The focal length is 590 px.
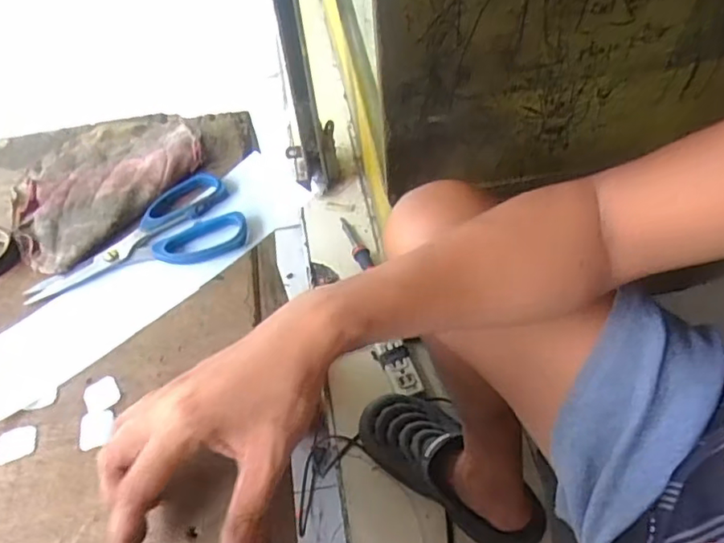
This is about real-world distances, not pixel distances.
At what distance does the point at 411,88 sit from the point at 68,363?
1.253 feet

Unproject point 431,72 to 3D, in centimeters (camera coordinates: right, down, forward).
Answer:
(6.5, -18.8, 55.3)

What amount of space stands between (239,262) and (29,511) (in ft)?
0.709

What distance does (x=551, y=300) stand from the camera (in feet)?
1.315

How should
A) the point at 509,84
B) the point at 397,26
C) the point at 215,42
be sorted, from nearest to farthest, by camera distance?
the point at 397,26 < the point at 509,84 < the point at 215,42

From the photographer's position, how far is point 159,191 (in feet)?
1.671

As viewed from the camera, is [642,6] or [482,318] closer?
[482,318]

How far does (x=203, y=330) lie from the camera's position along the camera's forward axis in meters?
0.435

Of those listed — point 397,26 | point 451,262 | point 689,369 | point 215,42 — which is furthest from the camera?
point 215,42

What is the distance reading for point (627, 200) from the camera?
0.381 m

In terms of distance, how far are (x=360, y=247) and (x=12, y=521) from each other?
2.565ft

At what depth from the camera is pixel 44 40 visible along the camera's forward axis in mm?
1636

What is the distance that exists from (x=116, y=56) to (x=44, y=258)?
140.7 centimetres

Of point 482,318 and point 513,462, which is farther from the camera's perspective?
point 513,462

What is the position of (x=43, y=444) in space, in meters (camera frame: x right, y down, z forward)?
(-0.210, 0.114, 0.389)

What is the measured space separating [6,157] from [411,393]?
2.007ft

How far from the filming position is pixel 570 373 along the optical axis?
0.459m

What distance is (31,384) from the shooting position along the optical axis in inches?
16.34

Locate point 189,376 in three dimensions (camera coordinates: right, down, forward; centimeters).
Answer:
(-9.8, 5.9, 33.4)

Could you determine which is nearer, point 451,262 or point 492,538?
point 451,262

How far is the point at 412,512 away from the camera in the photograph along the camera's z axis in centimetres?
80.6

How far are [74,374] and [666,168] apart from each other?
42.0cm

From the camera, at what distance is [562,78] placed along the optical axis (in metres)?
0.585
